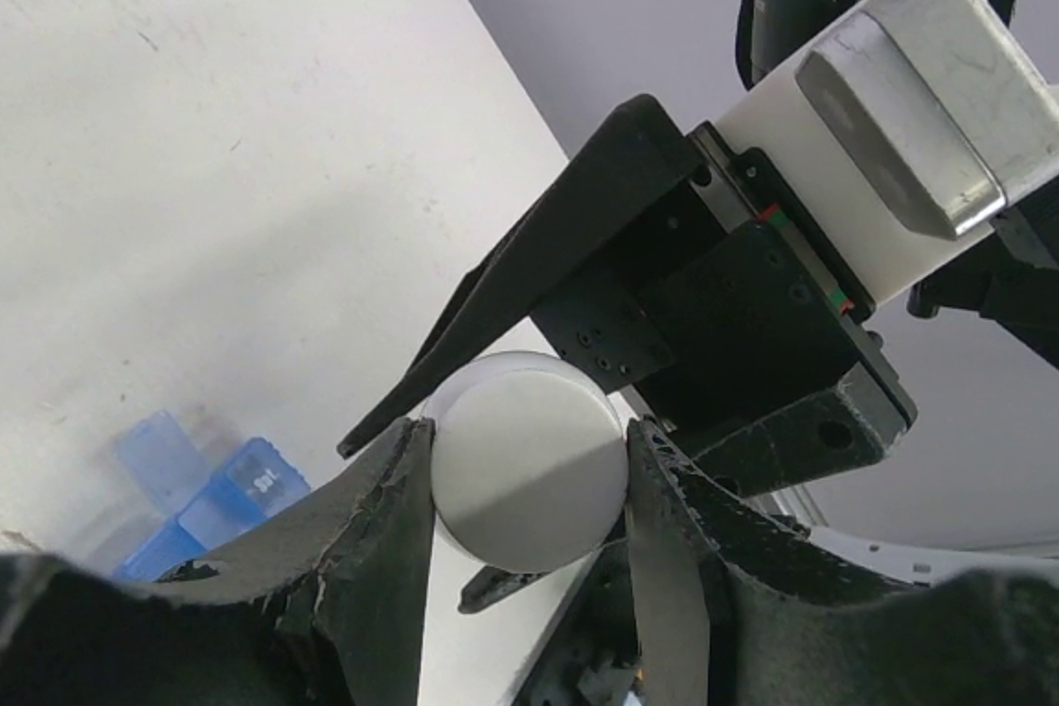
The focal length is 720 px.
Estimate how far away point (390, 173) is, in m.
0.480
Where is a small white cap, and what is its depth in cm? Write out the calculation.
Pixel: (528, 440)
Opposite edges: (518, 351), (538, 571)
Size in the image = √((538 - 518)² + (571 - 351)²) = 221 px
Actual size ≈ 4.3 cm
Depth = focal length × actual size / size in the image = 720 × 4.3 / 221 = 14.0 cm
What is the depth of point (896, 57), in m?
0.118
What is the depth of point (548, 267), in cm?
18.9
